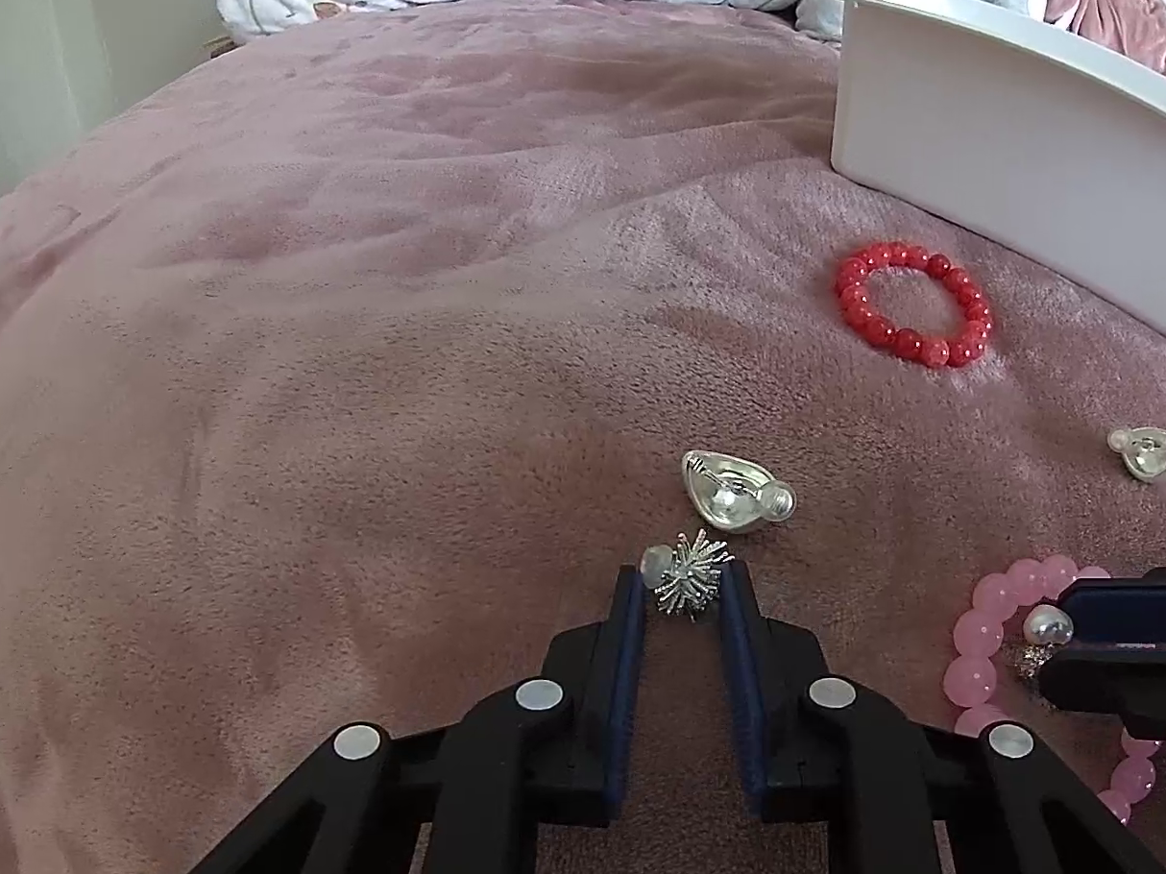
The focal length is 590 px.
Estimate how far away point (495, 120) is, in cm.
30.8
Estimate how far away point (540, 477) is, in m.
0.14
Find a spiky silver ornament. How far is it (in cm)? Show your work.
Location: (690, 586)
Endpoints: (675, 614), (709, 539)
Apparent span = sqrt((709 - 675)^2 + (614 - 539)^2) = 82 px
Real span: about 1.8 cm
Distance from the camera = focal length * real span / apparent span = 590 * 1.8 / 82 = 13.0 cm
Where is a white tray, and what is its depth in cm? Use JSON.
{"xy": [978, 113], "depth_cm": 20.2}
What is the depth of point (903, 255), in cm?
21.6
